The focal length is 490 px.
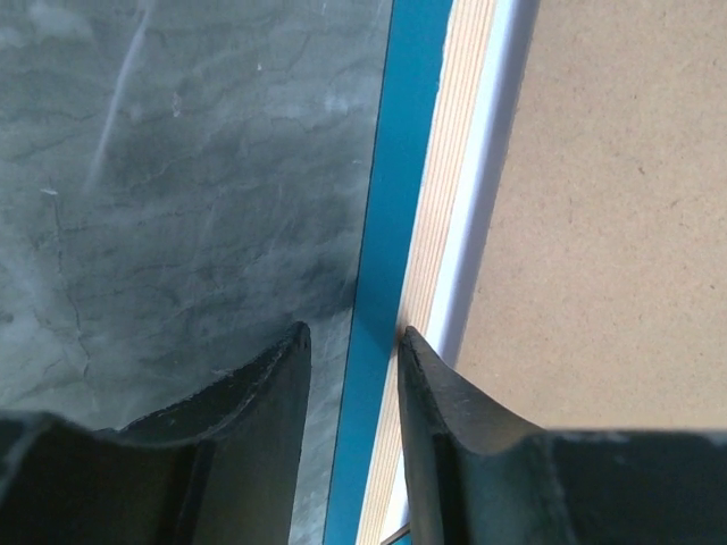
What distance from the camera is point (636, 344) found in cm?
18.0

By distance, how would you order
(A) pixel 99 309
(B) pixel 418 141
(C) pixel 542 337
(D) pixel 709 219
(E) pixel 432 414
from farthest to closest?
1. (C) pixel 542 337
2. (D) pixel 709 219
3. (B) pixel 418 141
4. (A) pixel 99 309
5. (E) pixel 432 414

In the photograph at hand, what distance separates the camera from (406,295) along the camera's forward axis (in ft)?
0.517

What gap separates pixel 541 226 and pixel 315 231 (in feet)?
0.269

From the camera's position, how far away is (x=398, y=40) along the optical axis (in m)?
0.126

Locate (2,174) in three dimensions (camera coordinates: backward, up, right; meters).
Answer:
(-0.090, 0.018, -0.065)

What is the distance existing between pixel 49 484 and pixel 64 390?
0.314 ft

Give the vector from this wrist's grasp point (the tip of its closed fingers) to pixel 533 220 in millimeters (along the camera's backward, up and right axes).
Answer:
(-20, 36, 62)

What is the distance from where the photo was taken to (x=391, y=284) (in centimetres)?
15.5

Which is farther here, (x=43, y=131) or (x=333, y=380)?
(x=333, y=380)

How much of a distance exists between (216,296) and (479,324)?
10.0 cm

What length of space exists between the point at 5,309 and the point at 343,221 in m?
0.083

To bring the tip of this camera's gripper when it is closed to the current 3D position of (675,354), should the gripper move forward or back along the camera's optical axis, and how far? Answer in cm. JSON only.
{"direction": "forward", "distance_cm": 2.9}

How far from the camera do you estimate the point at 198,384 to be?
0.138m

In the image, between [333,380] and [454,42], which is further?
[333,380]

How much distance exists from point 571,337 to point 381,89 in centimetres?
12.0

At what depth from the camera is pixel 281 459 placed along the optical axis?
0.310ft

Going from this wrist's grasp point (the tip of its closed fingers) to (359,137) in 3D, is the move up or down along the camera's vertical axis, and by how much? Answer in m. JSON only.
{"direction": "up", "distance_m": 0.055}

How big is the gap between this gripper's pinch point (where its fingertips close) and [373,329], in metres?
0.016

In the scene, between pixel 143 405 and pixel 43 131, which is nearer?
pixel 43 131

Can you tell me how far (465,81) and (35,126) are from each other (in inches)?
3.99

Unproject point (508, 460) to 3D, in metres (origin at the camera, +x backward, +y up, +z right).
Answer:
(-0.037, -0.014, 0.011)

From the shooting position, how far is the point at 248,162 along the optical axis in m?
0.117

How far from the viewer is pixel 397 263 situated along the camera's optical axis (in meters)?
0.152

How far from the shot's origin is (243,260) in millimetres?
129

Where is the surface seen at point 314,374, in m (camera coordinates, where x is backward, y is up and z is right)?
(-0.166, -0.034, -0.017)

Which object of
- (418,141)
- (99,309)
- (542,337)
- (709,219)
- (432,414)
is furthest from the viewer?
(542,337)
